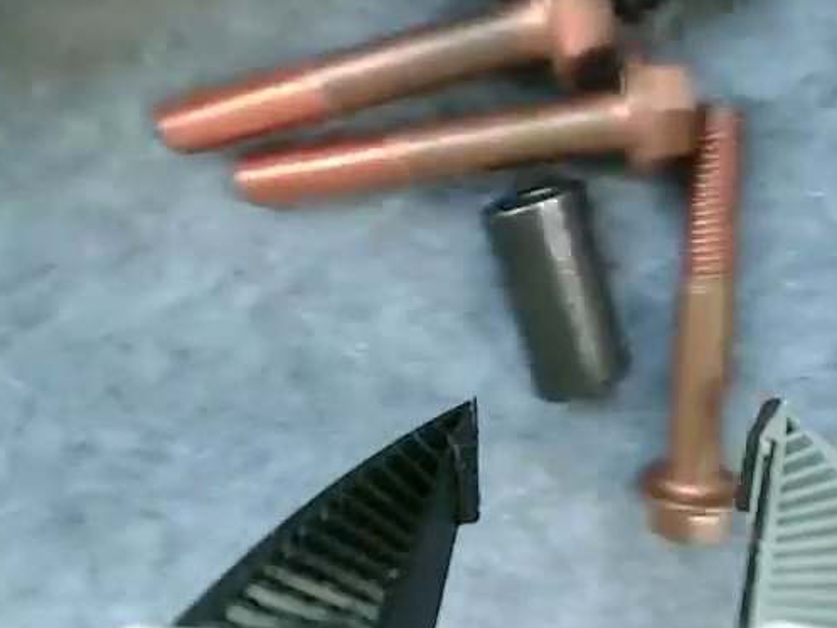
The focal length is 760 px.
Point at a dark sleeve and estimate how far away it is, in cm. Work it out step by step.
Location: (559, 290)
Opposite edges: (529, 186), (588, 399)
Span in pixels = √((588 − 529)² + (399 − 186)²) = 221 px
Real span ≈ 3.6 cm
Depth = focal length × real span ÷ span in pixels = 760 × 3.6 ÷ 221 = 12.4 cm
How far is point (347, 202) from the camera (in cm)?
13.0
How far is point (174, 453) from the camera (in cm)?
14.5
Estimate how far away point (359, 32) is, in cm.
12.2
